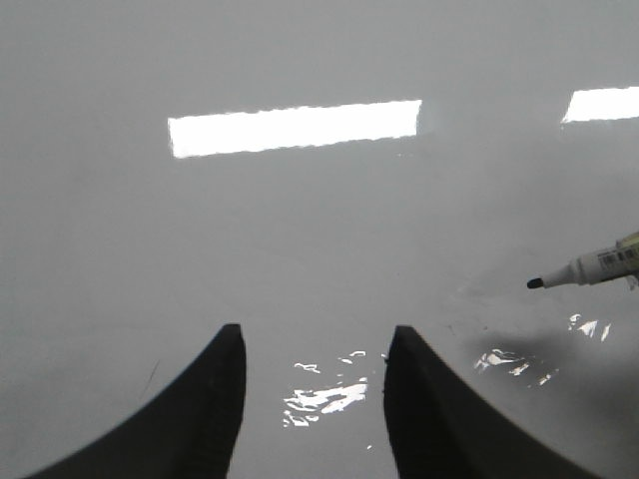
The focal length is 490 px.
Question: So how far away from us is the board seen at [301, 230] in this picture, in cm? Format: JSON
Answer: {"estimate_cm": 25.0}

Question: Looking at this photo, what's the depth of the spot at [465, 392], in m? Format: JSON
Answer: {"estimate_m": 0.086}

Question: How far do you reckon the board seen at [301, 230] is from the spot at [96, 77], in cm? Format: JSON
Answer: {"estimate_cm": 12.4}

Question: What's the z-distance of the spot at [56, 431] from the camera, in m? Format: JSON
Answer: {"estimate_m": 0.196}

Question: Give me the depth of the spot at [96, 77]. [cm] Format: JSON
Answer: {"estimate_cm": 24.2}

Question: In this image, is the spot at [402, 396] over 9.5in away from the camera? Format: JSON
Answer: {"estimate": false}

